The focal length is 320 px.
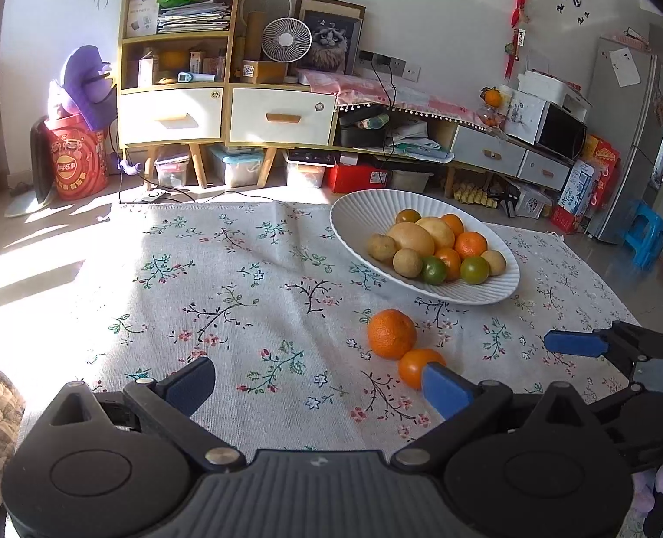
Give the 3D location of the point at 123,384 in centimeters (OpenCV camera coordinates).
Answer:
(-12.8, 7.0, 16.0)

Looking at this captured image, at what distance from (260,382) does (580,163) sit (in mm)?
2043

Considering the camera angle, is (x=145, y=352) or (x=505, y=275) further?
(x=505, y=275)

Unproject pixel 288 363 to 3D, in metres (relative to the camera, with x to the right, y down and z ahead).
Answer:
(-0.028, 0.063, 0.208)

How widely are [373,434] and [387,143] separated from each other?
1.181 meters

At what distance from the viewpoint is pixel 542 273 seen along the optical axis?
39.4 cm

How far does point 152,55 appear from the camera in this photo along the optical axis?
77.0 centimetres

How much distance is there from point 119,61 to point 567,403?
122.3 centimetres

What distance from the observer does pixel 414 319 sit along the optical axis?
0.272m

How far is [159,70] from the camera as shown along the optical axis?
2.817 feet

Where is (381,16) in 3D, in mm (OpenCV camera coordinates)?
(225, -1093, 1067)

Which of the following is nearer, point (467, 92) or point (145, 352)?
point (145, 352)

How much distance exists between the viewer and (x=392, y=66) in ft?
4.000

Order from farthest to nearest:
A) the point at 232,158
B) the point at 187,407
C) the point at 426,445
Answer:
1. the point at 232,158
2. the point at 187,407
3. the point at 426,445

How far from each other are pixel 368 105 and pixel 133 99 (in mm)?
810

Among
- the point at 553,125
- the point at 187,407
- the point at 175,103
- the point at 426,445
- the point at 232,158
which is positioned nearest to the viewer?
the point at 426,445

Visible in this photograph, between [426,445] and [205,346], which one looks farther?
[205,346]

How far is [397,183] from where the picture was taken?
133.0 cm

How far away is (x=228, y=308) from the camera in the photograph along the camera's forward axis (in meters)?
0.235

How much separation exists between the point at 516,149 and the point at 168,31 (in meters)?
1.538

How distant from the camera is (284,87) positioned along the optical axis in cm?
94.9

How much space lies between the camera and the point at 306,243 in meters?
0.329

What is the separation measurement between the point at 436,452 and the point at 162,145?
1.225 m
